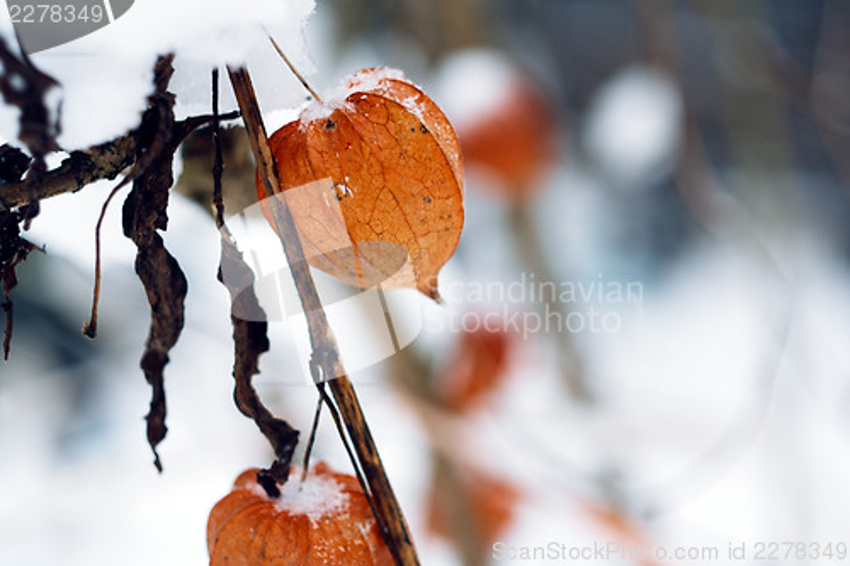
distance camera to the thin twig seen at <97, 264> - 20.5 cm
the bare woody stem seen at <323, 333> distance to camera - 20.6 cm
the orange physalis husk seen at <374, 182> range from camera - 22.6 cm
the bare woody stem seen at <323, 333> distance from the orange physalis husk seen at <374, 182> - 4.0 cm
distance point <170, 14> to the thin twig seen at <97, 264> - 5.2 cm
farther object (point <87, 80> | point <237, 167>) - point <237, 167>
